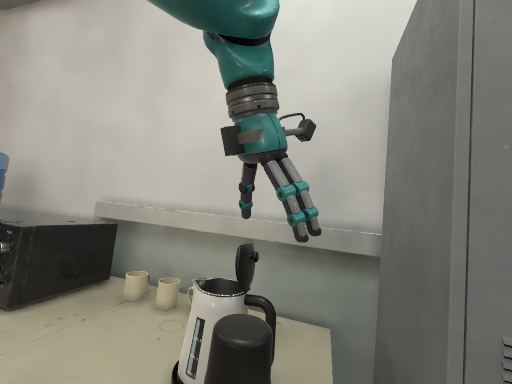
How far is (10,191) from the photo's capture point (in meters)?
1.460

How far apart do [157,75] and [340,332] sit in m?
1.460

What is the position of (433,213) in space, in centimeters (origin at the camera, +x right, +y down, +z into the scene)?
(32.8, 4.0, 41.8)

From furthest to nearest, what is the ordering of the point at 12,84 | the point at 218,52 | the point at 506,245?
the point at 12,84 > the point at 506,245 > the point at 218,52

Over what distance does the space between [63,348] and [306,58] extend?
4.162 ft

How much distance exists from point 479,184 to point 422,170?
0.450 ft

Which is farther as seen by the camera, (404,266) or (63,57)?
(63,57)

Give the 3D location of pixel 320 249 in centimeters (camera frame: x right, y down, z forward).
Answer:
(25.0, 22.3, 87.8)

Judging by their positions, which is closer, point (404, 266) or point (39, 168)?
point (404, 266)

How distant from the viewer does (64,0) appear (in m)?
1.513

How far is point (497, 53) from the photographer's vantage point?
1.186 ft

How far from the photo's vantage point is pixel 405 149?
602 mm

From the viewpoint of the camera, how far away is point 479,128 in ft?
1.174

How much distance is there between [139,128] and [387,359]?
139.0 centimetres

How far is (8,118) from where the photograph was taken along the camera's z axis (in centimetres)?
155.1

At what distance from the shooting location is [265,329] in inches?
10.10

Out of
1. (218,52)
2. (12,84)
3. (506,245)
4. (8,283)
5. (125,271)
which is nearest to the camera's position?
(218,52)

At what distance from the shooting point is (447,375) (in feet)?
1.105

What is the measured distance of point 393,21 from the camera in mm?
891

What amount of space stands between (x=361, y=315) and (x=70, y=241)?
112.0 centimetres

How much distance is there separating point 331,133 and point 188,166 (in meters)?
0.665

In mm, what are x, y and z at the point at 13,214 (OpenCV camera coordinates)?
(-1057, 98, 987)

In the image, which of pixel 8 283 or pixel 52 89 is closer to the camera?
pixel 8 283
